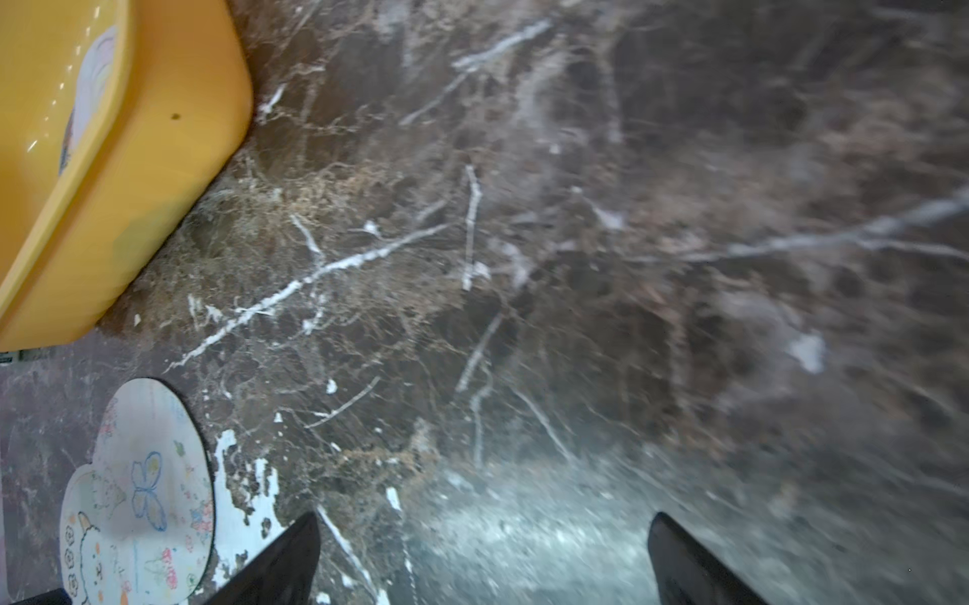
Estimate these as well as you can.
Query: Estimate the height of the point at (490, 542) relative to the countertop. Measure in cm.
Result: 0.0
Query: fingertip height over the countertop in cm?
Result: 6.1
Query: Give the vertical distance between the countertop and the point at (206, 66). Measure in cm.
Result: 3.7
